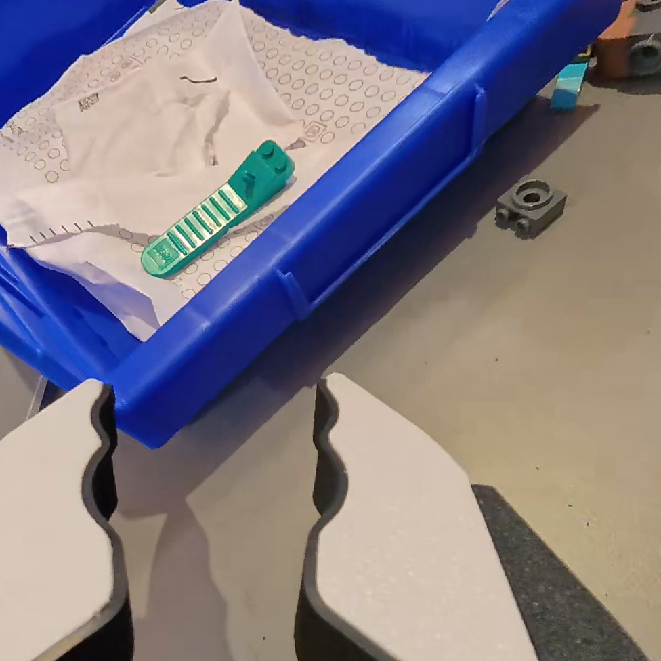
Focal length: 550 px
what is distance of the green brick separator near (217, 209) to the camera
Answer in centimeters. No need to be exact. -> 23 centimeters
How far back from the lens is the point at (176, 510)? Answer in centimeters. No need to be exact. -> 18 centimeters
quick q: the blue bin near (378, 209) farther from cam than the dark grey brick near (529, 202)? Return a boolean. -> False
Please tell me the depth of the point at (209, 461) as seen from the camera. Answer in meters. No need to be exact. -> 0.18 meters
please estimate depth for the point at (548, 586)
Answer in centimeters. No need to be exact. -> 8 centimeters
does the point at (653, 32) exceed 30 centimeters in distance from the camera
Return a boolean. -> False
